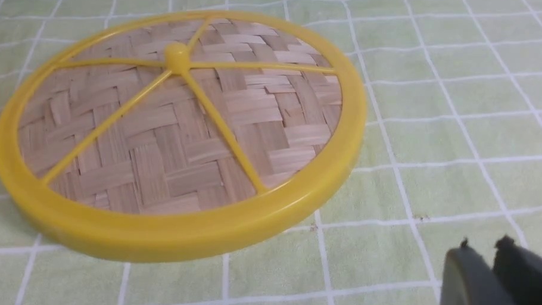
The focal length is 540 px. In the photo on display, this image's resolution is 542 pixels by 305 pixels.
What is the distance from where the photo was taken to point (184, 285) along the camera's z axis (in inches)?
10.36

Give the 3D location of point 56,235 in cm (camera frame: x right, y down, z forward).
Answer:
(-11.1, 4.3, 28.1)

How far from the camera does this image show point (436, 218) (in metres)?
0.29

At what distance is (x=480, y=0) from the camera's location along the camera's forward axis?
45.7cm

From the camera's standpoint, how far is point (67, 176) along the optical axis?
0.951ft

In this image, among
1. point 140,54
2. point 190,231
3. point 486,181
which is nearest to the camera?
point 190,231

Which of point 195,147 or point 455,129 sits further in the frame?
point 455,129

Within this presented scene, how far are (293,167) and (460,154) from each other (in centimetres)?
10.5

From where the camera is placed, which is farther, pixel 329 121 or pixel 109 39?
pixel 109 39

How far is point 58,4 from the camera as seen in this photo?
48.9 centimetres

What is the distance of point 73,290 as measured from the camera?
264mm

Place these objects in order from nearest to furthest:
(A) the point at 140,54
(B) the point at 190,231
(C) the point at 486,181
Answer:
(B) the point at 190,231
(C) the point at 486,181
(A) the point at 140,54

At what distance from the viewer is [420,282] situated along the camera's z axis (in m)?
0.26

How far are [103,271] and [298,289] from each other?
0.10 meters

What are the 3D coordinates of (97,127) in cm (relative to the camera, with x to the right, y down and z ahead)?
(-9.9, -1.4, 31.0)

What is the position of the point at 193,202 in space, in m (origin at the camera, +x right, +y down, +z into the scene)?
(-0.039, 0.025, 0.274)

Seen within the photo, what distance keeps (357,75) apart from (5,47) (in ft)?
0.93

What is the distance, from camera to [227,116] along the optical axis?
310 millimetres

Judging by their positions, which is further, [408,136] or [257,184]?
[408,136]

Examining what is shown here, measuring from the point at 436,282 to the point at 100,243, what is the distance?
0.17m

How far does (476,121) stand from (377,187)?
8.9 cm

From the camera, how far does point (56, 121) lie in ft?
1.05

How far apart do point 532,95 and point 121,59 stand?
10.70 inches
